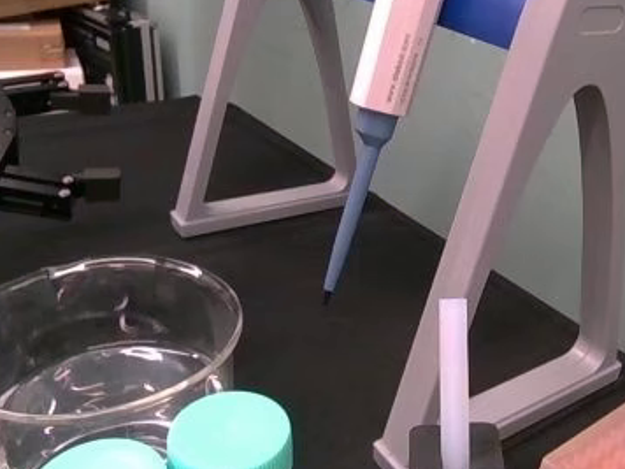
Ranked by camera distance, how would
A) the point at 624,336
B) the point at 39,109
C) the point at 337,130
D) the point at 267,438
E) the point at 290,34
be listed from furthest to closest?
the point at 290,34 → the point at 624,336 → the point at 337,130 → the point at 39,109 → the point at 267,438

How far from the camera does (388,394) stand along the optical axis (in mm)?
392

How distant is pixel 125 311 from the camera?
0.951 ft

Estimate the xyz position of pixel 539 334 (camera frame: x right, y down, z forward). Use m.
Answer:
(0.149, 0.066, 0.442)

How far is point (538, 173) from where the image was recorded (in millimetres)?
791

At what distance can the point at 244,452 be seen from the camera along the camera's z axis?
0.633ft

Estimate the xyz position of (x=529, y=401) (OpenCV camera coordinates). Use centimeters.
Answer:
(11.7, 9.0, 36.5)

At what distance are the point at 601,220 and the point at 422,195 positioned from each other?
0.657 metres

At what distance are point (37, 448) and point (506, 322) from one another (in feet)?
1.044

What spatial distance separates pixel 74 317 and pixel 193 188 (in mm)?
255

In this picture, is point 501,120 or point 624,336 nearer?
point 501,120

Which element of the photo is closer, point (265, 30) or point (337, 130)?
point (337, 130)

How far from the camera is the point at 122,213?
0.582m

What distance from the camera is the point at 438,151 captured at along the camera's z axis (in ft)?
3.074

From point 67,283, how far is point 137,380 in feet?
0.156

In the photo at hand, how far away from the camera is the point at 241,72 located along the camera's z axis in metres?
1.393

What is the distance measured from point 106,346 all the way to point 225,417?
0.103 meters

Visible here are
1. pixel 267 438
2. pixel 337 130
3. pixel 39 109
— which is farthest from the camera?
pixel 337 130

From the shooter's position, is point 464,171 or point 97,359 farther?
point 464,171

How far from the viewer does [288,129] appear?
1.283 m

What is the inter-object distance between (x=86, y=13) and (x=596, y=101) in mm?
1682

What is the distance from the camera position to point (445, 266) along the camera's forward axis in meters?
0.306

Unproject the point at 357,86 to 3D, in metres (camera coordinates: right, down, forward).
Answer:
(0.021, -0.070, 0.323)
